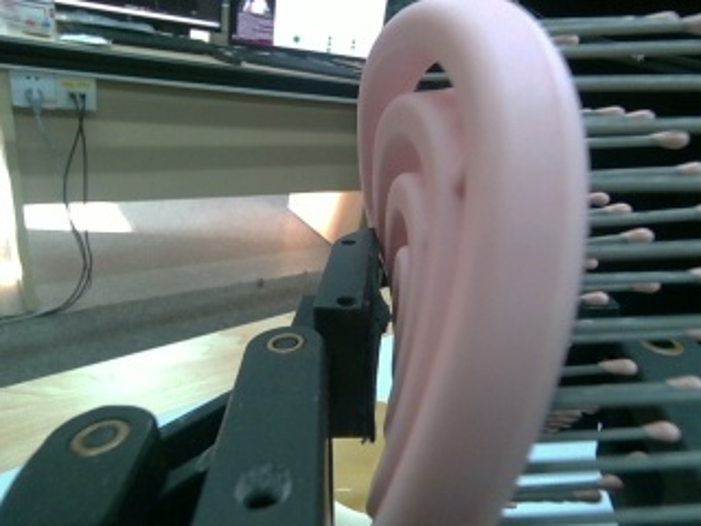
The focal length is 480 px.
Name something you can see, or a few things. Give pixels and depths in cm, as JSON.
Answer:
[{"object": "pink hairbrush", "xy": [478, 272], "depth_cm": 4.4}]

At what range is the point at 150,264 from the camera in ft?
5.892

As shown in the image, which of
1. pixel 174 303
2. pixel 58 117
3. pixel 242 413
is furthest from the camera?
pixel 174 303

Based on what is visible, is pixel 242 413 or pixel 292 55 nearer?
pixel 242 413

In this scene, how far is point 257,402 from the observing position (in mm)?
64

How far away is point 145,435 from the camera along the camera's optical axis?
0.206 feet

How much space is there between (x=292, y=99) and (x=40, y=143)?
0.716 meters

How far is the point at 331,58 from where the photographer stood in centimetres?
181.1

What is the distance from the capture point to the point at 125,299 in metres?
1.600

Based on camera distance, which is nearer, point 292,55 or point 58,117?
point 58,117

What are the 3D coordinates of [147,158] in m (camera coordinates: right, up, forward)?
(-0.586, 0.304, 1.443)

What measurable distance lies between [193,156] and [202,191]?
12.2cm

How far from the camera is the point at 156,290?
1665 millimetres

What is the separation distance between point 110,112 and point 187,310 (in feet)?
2.064

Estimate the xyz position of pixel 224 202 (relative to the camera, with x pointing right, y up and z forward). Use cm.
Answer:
(-60.0, 29.1, 236.4)

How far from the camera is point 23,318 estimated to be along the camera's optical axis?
1.443 m

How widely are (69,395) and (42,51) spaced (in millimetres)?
727

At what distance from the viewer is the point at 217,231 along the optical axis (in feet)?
6.925
